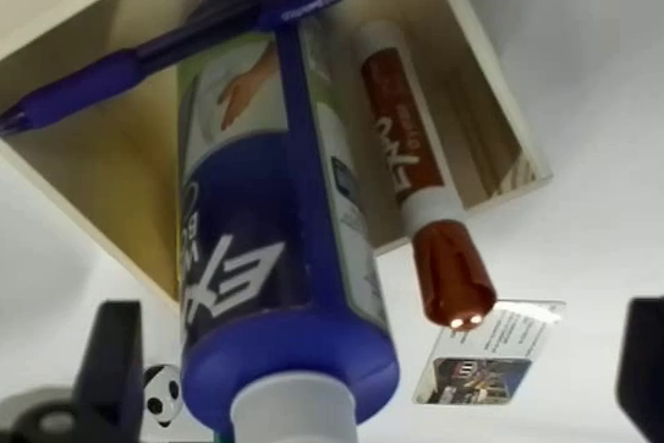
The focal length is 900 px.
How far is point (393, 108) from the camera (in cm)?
26.8
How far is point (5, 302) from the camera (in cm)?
39.3
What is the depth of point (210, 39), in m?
0.26
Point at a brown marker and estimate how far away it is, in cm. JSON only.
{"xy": [456, 283], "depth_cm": 22.4}
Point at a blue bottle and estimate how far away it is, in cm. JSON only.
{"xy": [287, 348], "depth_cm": 19.5}
